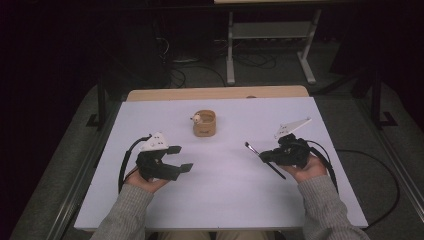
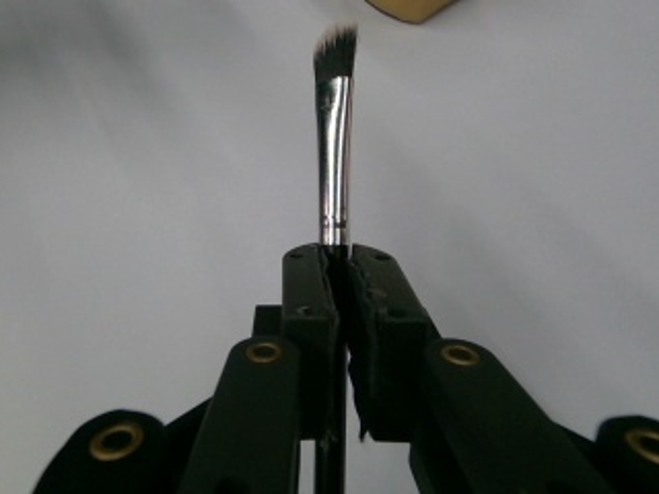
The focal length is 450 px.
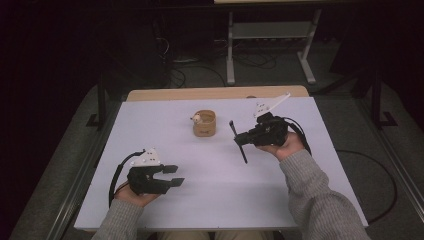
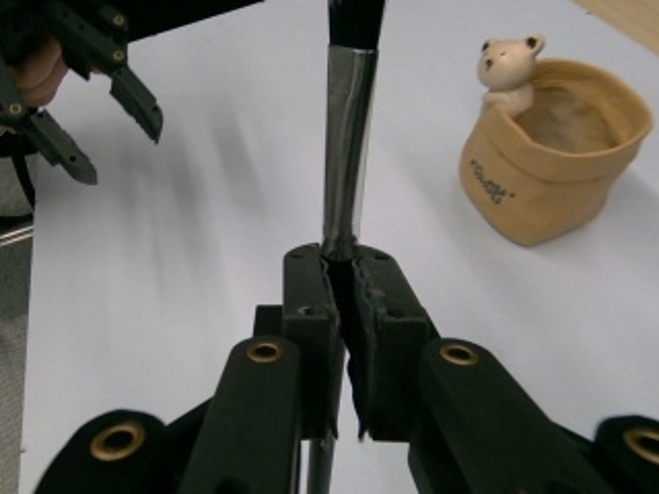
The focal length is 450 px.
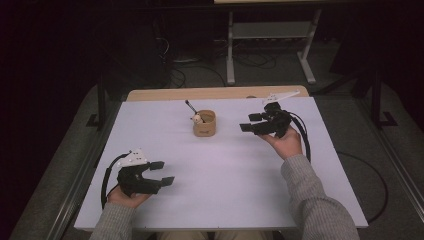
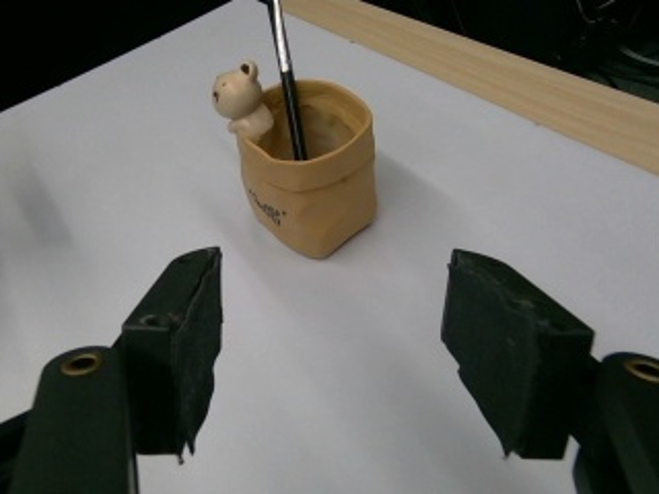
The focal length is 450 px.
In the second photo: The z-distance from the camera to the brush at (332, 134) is 9 cm.
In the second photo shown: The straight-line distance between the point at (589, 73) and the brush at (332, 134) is 22 cm.
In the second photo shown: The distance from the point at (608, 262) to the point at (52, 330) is 25 cm.
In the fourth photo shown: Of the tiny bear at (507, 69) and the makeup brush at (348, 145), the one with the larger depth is the tiny bear.
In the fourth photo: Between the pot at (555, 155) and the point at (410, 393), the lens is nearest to the point at (410, 393).
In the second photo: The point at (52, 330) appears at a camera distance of 20 cm.
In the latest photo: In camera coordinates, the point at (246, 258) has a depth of 28 cm.
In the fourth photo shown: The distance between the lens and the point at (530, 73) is 23 cm.
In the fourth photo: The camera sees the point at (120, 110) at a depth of 41 cm.
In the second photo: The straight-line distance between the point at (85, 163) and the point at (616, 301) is 27 cm.
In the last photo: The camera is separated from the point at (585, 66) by 141 cm.
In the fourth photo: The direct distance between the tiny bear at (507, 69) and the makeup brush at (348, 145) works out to 18 cm.
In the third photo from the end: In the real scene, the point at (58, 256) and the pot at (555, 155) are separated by 32 cm, point to point.
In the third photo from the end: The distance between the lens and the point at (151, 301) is 29 cm.
